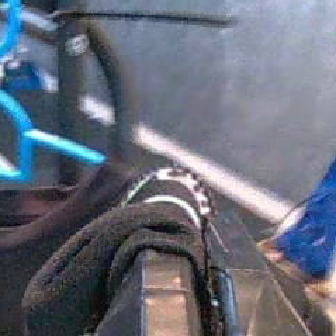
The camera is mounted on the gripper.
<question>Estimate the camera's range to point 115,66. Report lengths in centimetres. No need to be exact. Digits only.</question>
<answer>37</answer>
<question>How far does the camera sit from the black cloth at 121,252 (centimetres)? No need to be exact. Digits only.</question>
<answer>9</answer>
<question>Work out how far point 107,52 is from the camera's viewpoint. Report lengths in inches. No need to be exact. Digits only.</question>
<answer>14</answer>
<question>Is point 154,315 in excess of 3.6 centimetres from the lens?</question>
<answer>Yes.</answer>
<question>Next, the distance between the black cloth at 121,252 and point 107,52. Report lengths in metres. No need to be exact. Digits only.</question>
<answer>0.29</answer>
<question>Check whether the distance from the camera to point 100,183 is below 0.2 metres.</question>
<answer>No.</answer>
